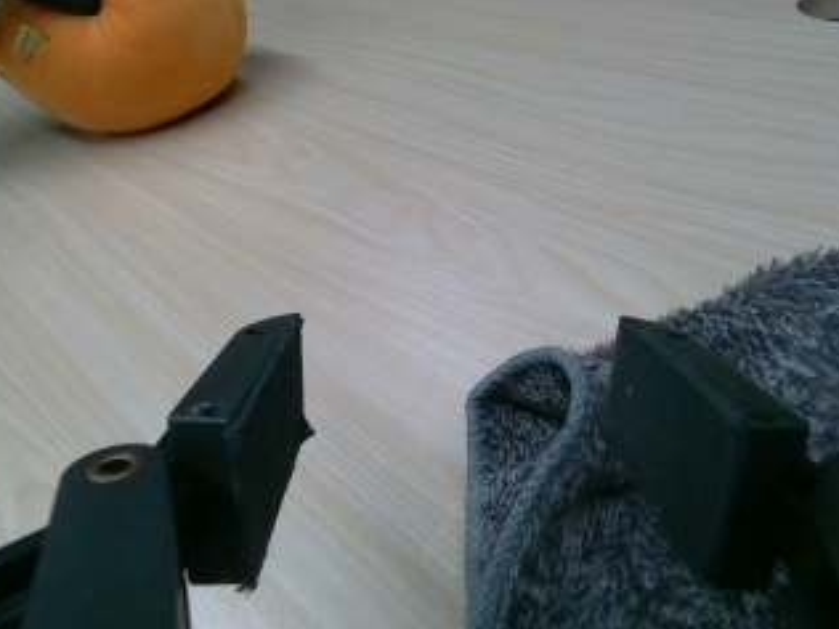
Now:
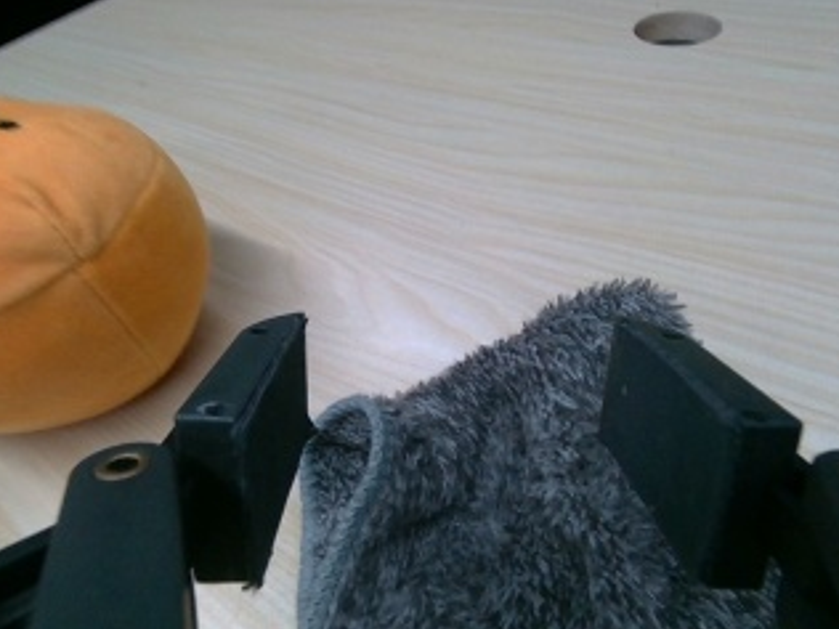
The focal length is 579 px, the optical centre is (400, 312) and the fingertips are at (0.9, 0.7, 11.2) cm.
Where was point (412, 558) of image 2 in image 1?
[599, 528]
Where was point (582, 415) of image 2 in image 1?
[822, 385]
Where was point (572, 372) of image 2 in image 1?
[804, 339]
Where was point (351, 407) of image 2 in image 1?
[539, 359]
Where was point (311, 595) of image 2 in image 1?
[483, 557]
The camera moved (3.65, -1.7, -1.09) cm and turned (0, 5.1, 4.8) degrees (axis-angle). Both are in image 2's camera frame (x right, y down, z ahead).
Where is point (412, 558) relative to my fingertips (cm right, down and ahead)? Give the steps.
In image 1: (599, 528)
Lens distortion: small
With the camera's turn undone = (599, 528) rotated by (0, -5.1, -4.8) degrees = (560, 507)
Parallax in x = 560 - 412 = 148 px
Pixels from centre = 560 - 400 = 160 px
Depth = (focal length · move right - pixels from centre · move ahead) / parallax = (579 · 3.65 - 160 · (-1.09)) / 148 = (2113.35 - (-174.4)) / 148 = 2287.75 / 148 = 15.5 cm
Right of the camera = (x - centre x) · depth / focal length = (412 - 400) · 15.5 / 579 = 0.3 cm
Down from the camera = (y - centre y) · depth / focal length = (558 - 312) · 15.5 / 579 = 6.6 cm
Offset = (right, down, depth) - fingertips = (0.3, 6.6, 15.5) - (0.9, 0.7, 11.2) = (-0.6, 5.9, 4.3) cm
Between the fingers? no
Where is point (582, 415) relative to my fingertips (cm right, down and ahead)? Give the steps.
In image 1: (822, 385)
Lens distortion: small
With the camera's turn undone = (822, 385) rotated by (0, -5.1, -4.8) degrees = (752, 349)
Parallax in x = 752 - 582 = 170 px
Pixels from centre = 752 - 400 = 352 px
Depth = (focal length · move right - pixels from centre · move ahead) / parallax = (579 · 3.65 - 352 · (-1.09)) / 170 = (2113.35 - (-383.68)) / 170 = 2497.03 / 170 = 14.7 cm
Right of the camera = (x - centre x) · depth / focal length = (582 - 400) · 14.7 / 579 = 4.6 cm
Down from the camera = (y - centre y) · depth / focal length = (415 - 312) · 14.7 / 579 = 2.6 cm
Offset = (right, down, depth) - fingertips = (4.6, 2.6, 14.7) - (0.9, 0.7, 11.2) = (3.7, 1.9, 3.5) cm
Between the fingers? no
